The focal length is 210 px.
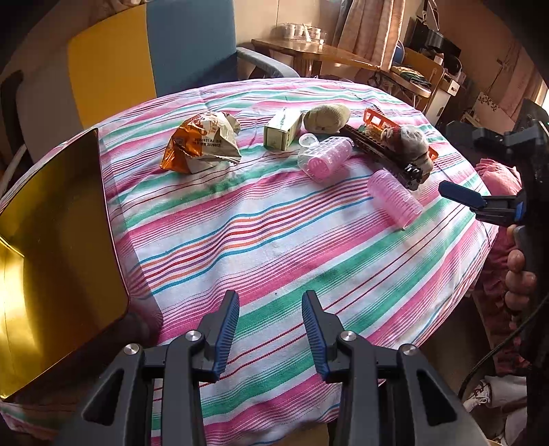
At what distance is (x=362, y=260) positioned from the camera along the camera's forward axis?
6.77 inches

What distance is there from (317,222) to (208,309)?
12.0 cm

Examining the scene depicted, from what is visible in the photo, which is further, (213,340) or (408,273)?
(408,273)

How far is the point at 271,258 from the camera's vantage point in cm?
16.8

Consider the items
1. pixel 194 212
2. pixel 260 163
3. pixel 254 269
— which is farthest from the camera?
pixel 260 163

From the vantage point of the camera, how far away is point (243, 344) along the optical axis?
0.434ft

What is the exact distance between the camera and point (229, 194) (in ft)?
0.66

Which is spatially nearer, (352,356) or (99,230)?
(352,356)

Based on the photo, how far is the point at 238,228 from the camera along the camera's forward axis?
0.586 ft

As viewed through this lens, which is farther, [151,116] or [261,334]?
[151,116]

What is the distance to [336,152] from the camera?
208mm

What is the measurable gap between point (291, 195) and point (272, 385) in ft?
0.56

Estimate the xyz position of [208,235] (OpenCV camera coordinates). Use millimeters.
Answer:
(-53, -3, 176)

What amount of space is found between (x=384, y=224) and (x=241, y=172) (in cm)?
16.2

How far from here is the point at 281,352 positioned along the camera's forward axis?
0.430 feet

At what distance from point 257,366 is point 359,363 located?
0.286 feet

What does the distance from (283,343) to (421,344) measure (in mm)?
136

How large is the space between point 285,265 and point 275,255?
12 millimetres

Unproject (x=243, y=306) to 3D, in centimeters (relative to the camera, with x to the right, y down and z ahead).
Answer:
(-1.9, 4.9, 14.7)

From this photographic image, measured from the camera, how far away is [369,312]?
5.82 inches

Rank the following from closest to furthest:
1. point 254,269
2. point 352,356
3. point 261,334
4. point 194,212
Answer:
point 352,356, point 261,334, point 254,269, point 194,212

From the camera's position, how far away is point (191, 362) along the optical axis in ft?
0.21

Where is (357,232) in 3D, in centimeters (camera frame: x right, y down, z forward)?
(8.2, -0.7, 18.8)
